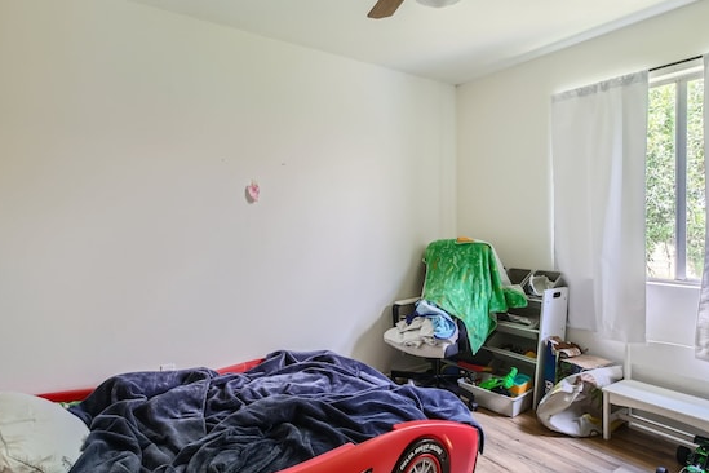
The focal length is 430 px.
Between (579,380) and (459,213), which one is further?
(459,213)

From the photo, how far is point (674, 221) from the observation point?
8.65ft

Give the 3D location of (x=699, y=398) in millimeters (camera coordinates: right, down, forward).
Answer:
(1901, 896, 2466)

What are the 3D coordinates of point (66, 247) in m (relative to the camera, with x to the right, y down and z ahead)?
(-1.49, 0.06, 2.14)

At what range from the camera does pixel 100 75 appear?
2.21 metres

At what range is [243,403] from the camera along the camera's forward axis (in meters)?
1.92

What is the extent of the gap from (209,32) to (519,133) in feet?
7.82

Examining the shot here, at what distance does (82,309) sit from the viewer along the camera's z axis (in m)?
2.18

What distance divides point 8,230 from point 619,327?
137 inches

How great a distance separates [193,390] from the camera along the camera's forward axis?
1.98 meters

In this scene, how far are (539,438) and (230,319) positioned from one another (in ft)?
6.53

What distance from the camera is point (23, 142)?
2.02m

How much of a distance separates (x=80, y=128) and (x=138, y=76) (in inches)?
16.8

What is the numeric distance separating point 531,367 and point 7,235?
3.23 meters

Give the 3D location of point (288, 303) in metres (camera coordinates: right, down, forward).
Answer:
(-0.46, 0.46, 2.92)

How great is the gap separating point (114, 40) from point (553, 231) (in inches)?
122

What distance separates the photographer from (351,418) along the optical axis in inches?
69.0

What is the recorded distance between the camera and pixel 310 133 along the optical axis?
2.99m

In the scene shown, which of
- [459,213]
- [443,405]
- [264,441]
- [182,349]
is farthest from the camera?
[459,213]

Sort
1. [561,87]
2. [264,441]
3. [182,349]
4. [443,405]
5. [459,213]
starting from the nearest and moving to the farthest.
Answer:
[264,441] → [443,405] → [182,349] → [561,87] → [459,213]

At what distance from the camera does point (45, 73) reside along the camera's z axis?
2068 millimetres

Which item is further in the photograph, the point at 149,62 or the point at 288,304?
the point at 288,304

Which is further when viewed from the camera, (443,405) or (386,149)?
(386,149)
